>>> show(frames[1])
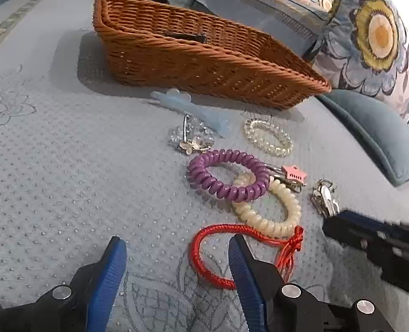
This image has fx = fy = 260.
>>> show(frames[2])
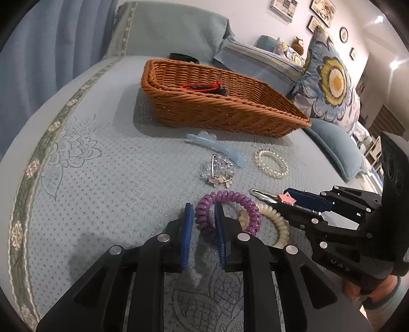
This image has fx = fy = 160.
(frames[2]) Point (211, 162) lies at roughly 16.7 centimeters from the camera.
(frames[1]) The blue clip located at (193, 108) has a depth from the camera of 23.0 centimeters.
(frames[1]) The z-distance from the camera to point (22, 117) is 16.0 centimeters.
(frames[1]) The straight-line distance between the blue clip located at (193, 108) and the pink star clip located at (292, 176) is 10.4 centimeters.
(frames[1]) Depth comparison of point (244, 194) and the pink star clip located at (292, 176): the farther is the pink star clip located at (292, 176).
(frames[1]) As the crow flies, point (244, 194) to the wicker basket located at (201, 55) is 12.4 centimeters.
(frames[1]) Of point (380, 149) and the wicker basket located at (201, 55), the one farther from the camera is point (380, 149).
